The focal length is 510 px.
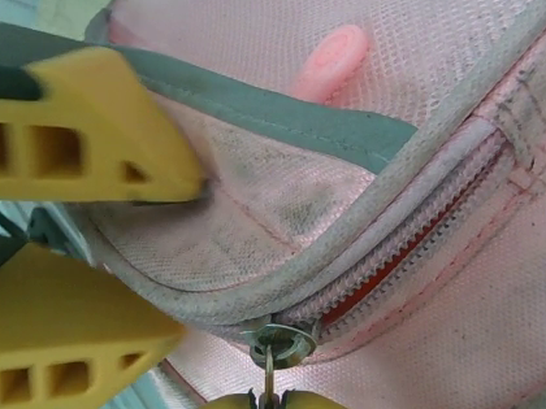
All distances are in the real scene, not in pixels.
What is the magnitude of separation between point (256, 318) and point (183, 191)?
0.03 meters

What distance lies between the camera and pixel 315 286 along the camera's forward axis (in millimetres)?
100

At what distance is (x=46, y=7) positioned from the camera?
56.4 centimetres

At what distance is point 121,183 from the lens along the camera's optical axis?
3.84 inches

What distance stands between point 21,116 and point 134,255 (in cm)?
3.6

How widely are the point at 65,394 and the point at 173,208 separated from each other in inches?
1.99

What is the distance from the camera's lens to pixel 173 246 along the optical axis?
4.26 inches

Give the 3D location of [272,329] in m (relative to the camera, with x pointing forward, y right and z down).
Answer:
(0.100, 0.000, 0.025)

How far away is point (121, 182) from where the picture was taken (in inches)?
3.85

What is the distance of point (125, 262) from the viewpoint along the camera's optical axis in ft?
0.36

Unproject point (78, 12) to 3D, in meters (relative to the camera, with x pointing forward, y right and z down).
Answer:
(0.505, -0.189, -0.187)

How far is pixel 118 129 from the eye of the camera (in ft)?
0.32

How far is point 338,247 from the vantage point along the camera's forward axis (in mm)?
98

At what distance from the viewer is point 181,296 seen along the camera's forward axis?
0.10m

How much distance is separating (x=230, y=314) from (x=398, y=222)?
1.47 inches

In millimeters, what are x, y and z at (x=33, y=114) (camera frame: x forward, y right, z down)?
(92, -43, -16)

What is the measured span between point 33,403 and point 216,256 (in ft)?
0.18
